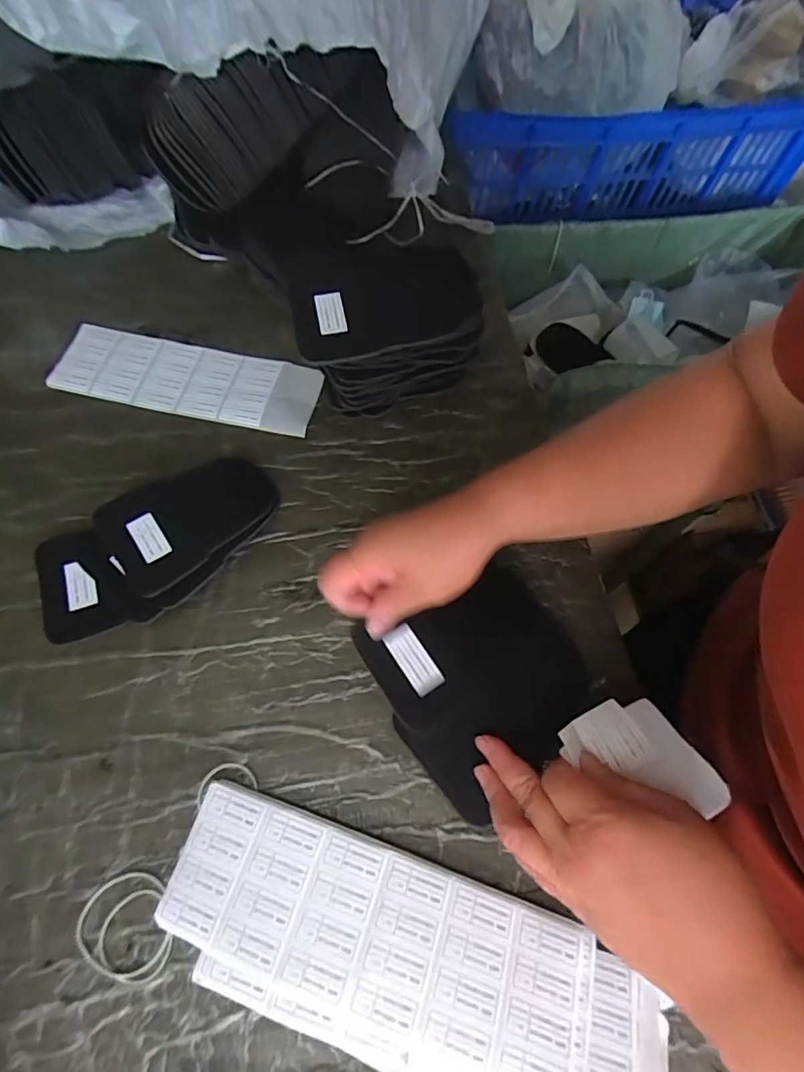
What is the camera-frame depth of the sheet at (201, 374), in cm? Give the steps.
Edge pixels: (62, 355), (316, 405)
True size across the line of sight: about 25.3 cm
Size in pixels = sqrt((316 - 62)^2 + (405 - 355)^2) = 259 px
Focal length: about 520 px
Depth = focal length * true size / size in pixels = 520 * 25.3 / 259 = 50.8 cm
